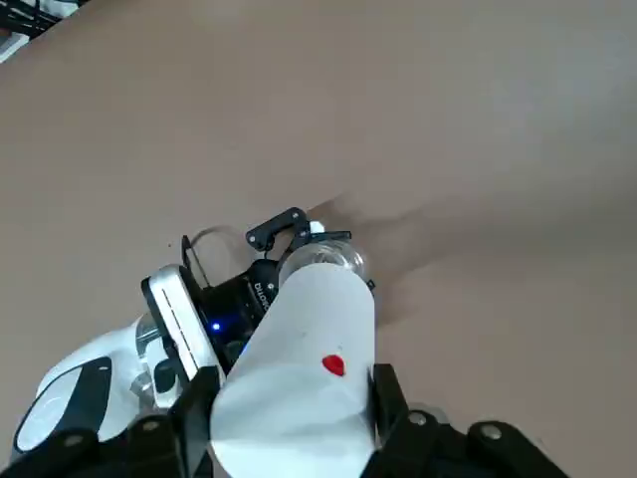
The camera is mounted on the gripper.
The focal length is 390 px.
Q: Which is more close to camera, the tall white cylindrical lid located at (299, 384) or point (32, 123)?
A: tall white cylindrical lid located at (299, 384)
Q: Say the depth of point (392, 92). Report lengths in millimeters. No need to be exact. Number only.
A: 384
Q: Estimate the real-world distance between point (252, 161) and the tall white cylindrical lid located at (299, 384). Report lengths in millimeters. No need to be exact. Number only.
A: 333
Q: Estimate the camera's range to point (32, 452). Report lengths in millimeters. No need to be exact. Number only.
A: 94
Q: Point (32, 123) from point (392, 92), distance? Report lengths in millimeters. No need to be exact. Number only.
A: 443
